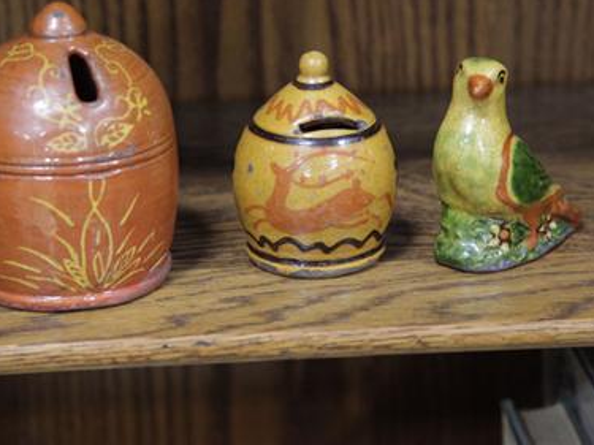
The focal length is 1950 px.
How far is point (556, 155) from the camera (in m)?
1.04
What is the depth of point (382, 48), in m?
1.14
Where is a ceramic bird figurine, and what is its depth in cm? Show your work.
Location: (491, 181)
Edge pixels: (464, 60), (512, 266)
Span in pixels = sqrt((512 - 464)^2 + (266 - 60)^2) = 212 px
True span ≈ 9.6 cm
Depth = focal length * true span / span in pixels = 1950 * 9.6 / 212 = 88.3 cm
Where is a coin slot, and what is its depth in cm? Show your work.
Location: (330, 125)
Edge pixels: (297, 125), (365, 124)
Span in pixels = sqrt((365 - 297)^2 + (125 - 124)^2) = 68 px
True span ≈ 3.1 cm
Depth = focal length * true span / span in pixels = 1950 * 3.1 / 68 = 88.9 cm
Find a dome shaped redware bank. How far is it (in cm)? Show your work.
Location: (62, 168)
Edge pixels: (56, 3), (68, 308)
Span in pixels = sqrt((68 - 56)^2 + (308 - 3)^2) = 305 px
True span ≈ 13.2 cm
Depth = focal length * true span / span in pixels = 1950 * 13.2 / 305 = 84.4 cm
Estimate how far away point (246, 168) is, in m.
0.88
